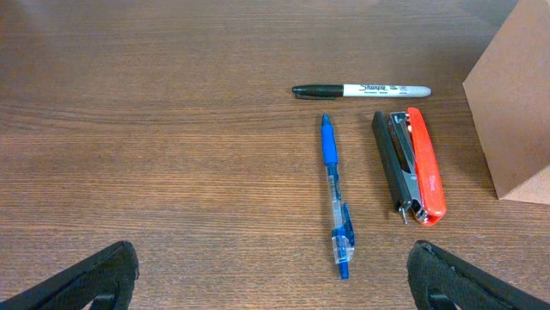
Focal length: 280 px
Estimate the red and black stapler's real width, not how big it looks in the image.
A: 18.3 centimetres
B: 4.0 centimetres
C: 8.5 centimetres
B
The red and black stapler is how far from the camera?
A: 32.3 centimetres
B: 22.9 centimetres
B
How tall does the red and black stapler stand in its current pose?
2.2 centimetres
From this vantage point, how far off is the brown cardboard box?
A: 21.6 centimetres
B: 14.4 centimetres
A
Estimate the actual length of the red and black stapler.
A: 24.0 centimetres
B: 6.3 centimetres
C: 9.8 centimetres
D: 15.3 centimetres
C
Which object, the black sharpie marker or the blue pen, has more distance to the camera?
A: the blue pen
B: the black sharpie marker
B
